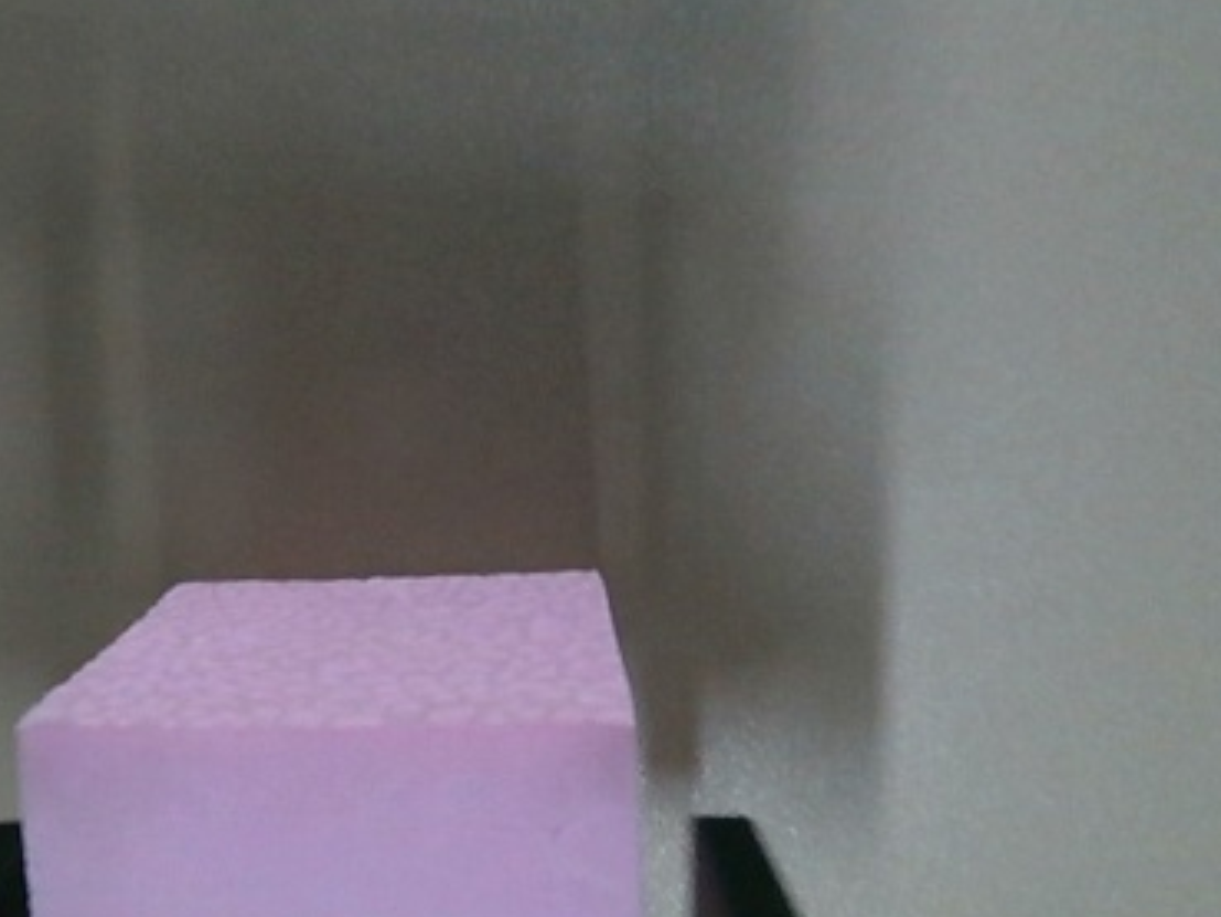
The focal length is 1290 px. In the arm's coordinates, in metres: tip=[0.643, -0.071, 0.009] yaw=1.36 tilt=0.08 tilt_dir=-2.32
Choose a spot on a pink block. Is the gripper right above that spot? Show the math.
Pink block: pixel (335, 812)
Where the gripper would land: (373, 852)
Gap right in the picture ≈ 0.003 m
Gap up in the picture ≈ 0.024 m
Picture right, in the arm's axes = (cos(yaw), sin(yaw)) = (cos(1.36), sin(1.36)) = (0.209, 0.978)
Picture up, in the arm's axes = (-sin(yaw), cos(yaw)) = (-0.978, 0.209)
Move = gap right × picture right + gap up × picture up = 0.003 × (0.209, 0.978) + 0.024 × (-0.978, 0.209) = (-0.023, 0.008) m
Target = tip + move = (0.643, -0.071) + (-0.023, 0.008) = (0.620, -0.063) m
Distance to move = √((-0.023)² + 0.008²) = 0.024 m
Lined up (within 0.02 m)? 0.024 ≥ 0.02, so no
